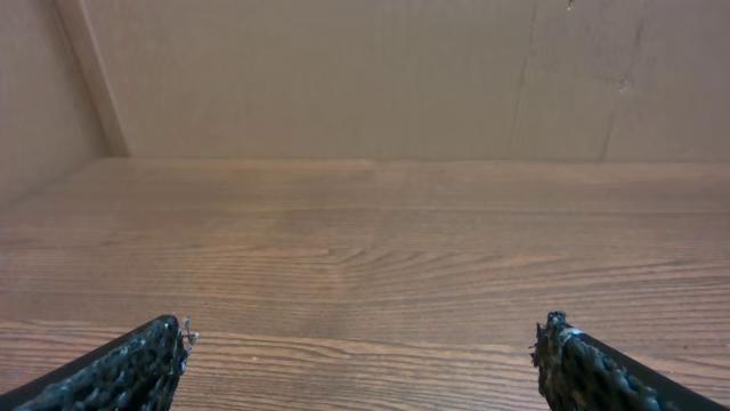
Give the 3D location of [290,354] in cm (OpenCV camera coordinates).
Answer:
(-6.0, 11.8, 29.3)

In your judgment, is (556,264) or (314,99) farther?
(314,99)

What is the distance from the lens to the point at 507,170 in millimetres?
568

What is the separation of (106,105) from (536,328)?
2.399 ft

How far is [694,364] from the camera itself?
0.891ft

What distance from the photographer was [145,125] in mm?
646

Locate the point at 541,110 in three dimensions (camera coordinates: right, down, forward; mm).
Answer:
(268, -147, 566)

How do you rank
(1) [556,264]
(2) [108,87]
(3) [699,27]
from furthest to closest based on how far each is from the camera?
(2) [108,87] → (3) [699,27] → (1) [556,264]

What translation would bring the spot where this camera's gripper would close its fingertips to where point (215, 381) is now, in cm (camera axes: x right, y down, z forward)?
(-11.2, 9.7, 17.9)

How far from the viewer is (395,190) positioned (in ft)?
1.737

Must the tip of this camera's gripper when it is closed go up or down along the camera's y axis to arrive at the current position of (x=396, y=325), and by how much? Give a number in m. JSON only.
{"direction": "down", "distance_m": 0.068}

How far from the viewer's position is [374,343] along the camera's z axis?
0.985ft

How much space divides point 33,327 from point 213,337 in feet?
0.556

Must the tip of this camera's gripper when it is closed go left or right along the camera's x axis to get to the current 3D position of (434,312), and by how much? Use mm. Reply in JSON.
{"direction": "right", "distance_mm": 60}

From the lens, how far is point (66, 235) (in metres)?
0.457

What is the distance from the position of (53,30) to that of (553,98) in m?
0.789

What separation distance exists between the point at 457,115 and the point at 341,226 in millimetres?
274

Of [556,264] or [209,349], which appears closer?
[209,349]

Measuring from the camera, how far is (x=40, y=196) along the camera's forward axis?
0.555 meters

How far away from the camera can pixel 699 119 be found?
1.799ft

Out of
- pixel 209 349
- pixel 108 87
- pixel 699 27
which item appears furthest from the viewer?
pixel 108 87

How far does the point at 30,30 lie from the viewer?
0.550m

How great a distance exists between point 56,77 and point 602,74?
0.848 meters

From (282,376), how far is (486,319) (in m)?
0.174

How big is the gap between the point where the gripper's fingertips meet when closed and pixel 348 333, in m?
0.227

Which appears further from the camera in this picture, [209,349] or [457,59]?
[457,59]

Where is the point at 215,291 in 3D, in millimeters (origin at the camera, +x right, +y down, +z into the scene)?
(-148, 83, 360)
